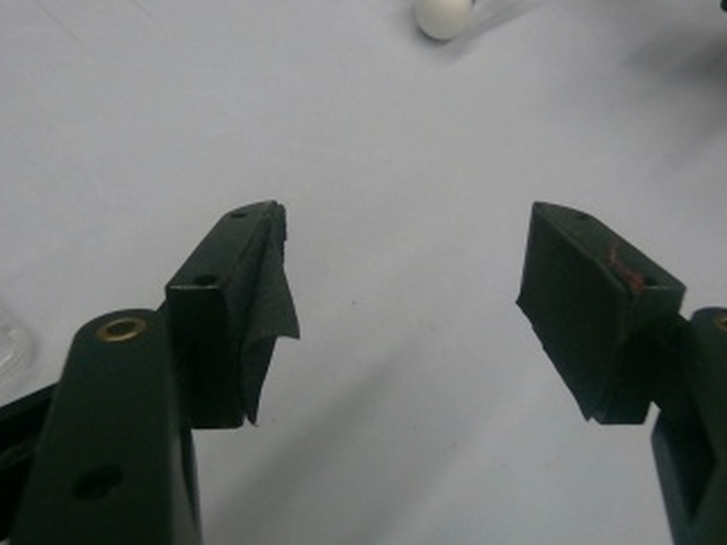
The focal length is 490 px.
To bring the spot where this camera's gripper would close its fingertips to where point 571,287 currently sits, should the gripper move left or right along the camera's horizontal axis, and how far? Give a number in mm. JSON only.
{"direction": "right", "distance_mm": 31}

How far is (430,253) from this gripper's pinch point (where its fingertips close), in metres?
0.07

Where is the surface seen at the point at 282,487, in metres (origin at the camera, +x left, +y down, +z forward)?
(0.022, 0.058, 0.135)

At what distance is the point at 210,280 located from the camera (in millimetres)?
80

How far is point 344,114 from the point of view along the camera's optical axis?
205mm

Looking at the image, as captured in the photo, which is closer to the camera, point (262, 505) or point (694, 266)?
point (262, 505)

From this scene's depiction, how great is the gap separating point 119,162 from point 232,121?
0.04 m

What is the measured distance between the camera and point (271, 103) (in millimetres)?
200

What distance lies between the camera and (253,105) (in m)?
0.20

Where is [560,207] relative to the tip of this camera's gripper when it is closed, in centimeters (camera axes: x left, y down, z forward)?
(-3.3, -0.9, -0.5)

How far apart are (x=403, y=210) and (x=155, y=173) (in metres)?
0.09

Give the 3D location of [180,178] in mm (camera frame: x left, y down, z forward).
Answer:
(64, -33, 175)

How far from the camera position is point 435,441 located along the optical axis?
0.15 m

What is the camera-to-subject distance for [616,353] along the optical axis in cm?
7.8

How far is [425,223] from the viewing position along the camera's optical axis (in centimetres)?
18.6

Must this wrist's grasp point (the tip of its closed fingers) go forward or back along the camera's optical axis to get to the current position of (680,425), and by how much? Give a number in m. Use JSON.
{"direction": "back", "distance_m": 0.038}

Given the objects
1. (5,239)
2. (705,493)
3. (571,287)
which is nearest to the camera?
(705,493)

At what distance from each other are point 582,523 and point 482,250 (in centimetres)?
9.5

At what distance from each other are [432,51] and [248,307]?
0.636 feet

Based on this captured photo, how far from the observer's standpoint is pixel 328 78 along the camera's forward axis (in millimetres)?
213

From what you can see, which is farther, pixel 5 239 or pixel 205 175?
pixel 205 175

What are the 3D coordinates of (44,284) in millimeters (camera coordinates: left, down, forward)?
(94, 4, 148)

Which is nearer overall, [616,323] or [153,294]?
[616,323]

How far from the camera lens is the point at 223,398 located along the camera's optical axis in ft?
0.27

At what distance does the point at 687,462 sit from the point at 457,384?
0.308 feet

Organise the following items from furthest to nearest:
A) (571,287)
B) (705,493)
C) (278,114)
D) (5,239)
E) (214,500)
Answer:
(278,114) → (5,239) → (214,500) → (571,287) → (705,493)
